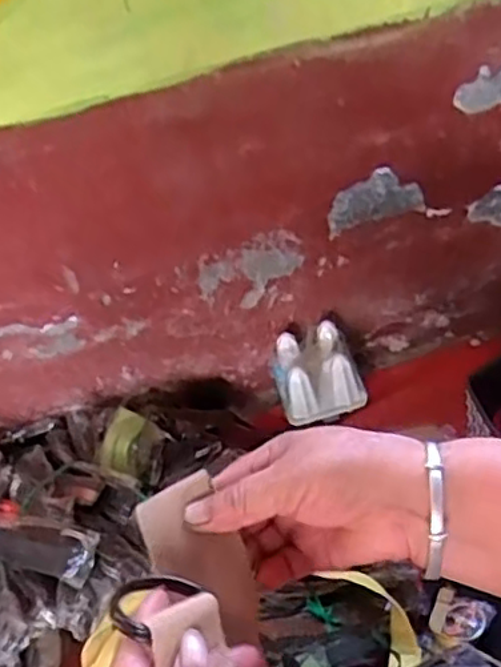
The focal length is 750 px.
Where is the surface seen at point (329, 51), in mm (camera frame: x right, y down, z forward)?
(97, -328, 945)

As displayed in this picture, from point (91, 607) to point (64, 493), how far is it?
0.168 m

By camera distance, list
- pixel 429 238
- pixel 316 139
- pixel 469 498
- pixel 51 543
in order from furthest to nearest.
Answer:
pixel 429 238 → pixel 316 139 → pixel 51 543 → pixel 469 498

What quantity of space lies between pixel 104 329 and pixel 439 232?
1.635 ft

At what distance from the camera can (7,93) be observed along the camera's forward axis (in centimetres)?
90.1

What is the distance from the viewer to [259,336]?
1150 millimetres

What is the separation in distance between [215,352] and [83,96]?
399mm

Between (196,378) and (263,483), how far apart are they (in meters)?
0.836

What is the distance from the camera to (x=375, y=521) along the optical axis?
338 mm

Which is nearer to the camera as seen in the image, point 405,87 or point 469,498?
point 469,498

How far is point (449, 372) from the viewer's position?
121.7cm

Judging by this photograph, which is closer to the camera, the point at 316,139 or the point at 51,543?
the point at 51,543

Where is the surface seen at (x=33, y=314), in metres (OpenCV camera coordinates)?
(-0.292, -0.019, 1.066)

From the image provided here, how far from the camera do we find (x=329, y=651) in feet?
2.556

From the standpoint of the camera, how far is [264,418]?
1.218 metres

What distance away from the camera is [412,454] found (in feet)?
1.110

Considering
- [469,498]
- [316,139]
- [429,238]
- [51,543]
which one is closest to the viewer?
[469,498]

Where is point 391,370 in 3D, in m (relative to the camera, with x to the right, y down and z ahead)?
(0.225, 0.062, 1.184)

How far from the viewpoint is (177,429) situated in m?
1.109

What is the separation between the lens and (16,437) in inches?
45.31

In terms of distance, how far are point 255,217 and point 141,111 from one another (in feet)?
0.659

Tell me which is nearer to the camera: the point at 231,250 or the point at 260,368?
the point at 231,250

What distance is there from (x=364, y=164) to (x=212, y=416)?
41.1 cm
